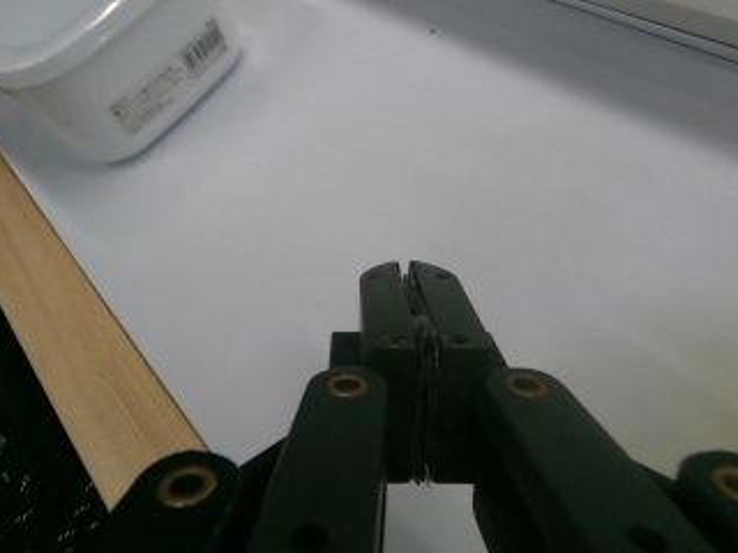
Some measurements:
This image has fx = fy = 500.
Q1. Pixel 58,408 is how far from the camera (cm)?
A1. 21.0 centimetres.

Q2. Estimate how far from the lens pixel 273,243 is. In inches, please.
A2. 8.1 inches.

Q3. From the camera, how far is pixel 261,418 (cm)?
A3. 17.0 centimetres.

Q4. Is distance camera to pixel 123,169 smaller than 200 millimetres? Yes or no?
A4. No.

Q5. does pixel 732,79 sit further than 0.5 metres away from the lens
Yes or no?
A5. No.

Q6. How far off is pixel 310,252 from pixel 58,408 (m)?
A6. 0.128 metres.

